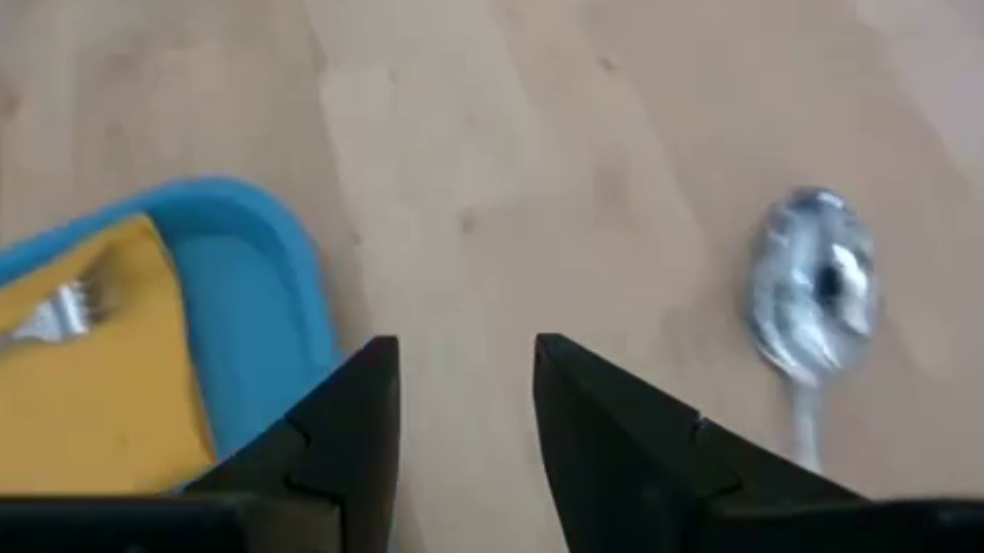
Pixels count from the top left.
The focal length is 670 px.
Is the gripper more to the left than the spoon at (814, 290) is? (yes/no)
yes
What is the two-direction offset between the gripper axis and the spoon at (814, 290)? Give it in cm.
14 cm to the right; 4 cm down
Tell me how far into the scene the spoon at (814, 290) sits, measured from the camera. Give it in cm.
24 cm
